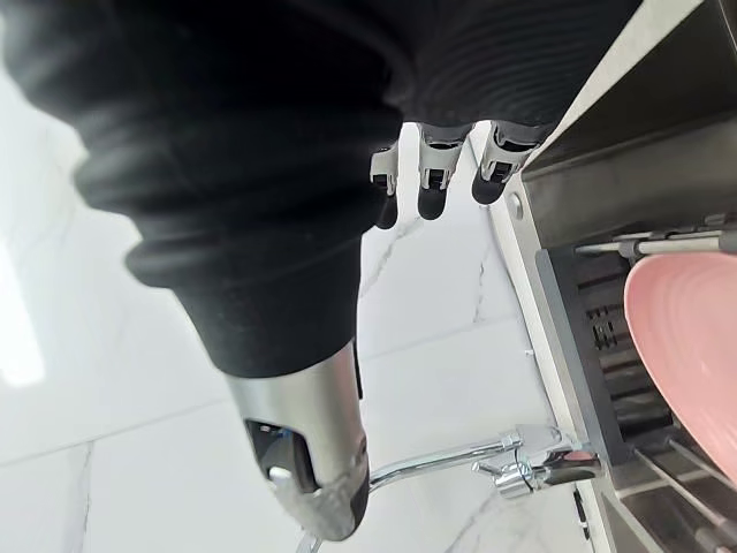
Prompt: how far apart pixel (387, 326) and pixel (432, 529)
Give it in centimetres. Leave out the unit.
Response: 30.8

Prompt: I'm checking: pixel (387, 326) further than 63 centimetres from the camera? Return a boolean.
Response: false

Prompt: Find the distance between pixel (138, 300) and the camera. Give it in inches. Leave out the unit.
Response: 19.7

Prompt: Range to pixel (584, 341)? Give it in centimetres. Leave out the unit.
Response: 31.1

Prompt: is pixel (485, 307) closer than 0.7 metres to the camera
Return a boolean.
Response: true

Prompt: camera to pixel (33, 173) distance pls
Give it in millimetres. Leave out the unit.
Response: 504

